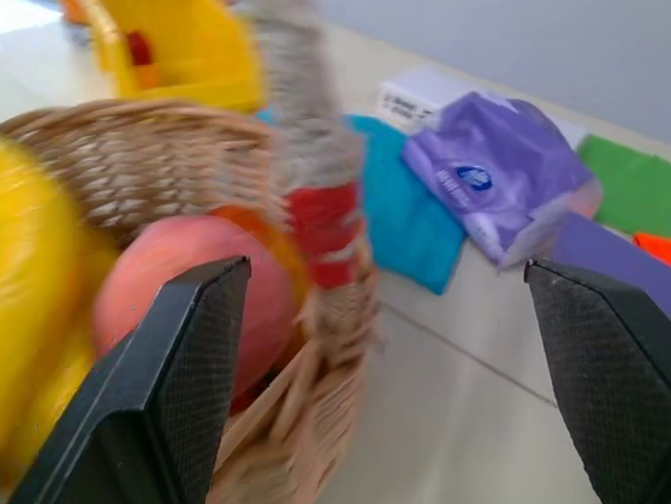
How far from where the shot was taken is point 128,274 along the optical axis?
0.160 m

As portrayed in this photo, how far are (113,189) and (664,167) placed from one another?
1.629 feet

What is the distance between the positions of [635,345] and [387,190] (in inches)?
12.16

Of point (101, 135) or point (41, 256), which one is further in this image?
point (101, 135)

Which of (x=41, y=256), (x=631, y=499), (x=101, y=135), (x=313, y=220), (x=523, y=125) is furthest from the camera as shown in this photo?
(x=523, y=125)

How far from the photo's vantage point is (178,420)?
0.065 meters

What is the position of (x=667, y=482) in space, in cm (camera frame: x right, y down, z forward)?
(4.3, 3.0, 6.0)

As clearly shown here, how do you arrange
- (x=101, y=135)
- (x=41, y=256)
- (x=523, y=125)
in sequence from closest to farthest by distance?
(x=41, y=256) → (x=101, y=135) → (x=523, y=125)

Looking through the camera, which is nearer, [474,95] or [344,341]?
[344,341]

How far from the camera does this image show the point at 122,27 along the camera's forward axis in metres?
0.471

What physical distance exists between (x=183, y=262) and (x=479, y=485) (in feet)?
0.542

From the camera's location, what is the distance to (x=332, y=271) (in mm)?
129

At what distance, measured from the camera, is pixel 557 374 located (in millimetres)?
89

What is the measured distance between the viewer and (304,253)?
0.127 metres

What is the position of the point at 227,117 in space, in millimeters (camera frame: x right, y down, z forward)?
(-53, -67, 236)

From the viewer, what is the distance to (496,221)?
0.321 meters

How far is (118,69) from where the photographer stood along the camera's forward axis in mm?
392

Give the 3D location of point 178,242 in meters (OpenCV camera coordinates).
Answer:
(-0.054, -0.003, 0.165)

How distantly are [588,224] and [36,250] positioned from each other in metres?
0.285

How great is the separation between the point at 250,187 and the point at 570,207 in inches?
8.51

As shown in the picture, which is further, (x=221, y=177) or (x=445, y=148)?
(x=445, y=148)

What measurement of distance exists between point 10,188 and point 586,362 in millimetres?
200

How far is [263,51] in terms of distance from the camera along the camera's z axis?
0.102m
